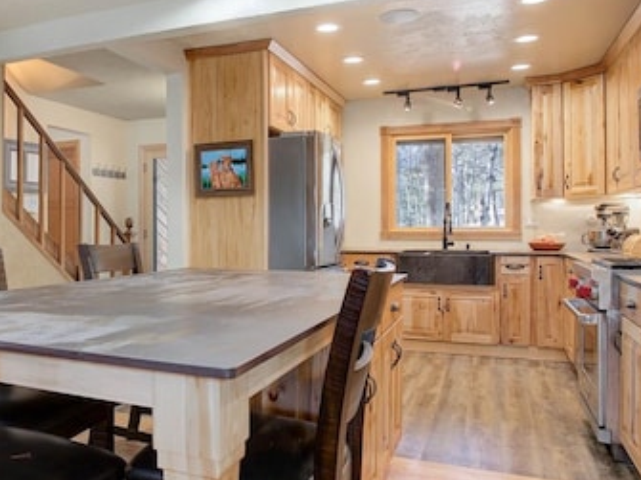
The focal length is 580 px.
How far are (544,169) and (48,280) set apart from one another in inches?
174

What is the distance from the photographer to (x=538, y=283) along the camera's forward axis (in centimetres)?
540

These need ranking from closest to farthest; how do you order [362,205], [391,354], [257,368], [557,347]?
[257,368] → [391,354] → [557,347] → [362,205]

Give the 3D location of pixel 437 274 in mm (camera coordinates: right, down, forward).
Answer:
(1001, 307, 5518)

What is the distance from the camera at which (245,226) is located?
424 centimetres

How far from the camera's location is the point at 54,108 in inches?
224

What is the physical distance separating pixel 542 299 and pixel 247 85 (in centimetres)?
313

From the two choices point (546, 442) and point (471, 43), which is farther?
point (471, 43)

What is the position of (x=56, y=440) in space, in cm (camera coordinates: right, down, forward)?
(-58, 45, 119)

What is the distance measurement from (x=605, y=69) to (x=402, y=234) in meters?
2.25

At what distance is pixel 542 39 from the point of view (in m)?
4.48

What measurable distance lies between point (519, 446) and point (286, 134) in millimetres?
2476

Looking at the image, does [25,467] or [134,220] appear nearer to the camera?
[25,467]

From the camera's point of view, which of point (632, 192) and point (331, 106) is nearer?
point (632, 192)

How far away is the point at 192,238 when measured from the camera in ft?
14.2

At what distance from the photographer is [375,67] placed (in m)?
5.02

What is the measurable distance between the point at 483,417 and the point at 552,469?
28.7 inches

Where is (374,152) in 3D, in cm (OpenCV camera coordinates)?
(52, -94, 632)

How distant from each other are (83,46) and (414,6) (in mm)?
2083

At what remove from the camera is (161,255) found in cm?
704

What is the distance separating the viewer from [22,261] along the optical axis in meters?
3.81

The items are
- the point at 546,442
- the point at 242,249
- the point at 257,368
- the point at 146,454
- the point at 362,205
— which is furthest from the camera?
the point at 362,205

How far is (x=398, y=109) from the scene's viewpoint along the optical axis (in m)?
6.23
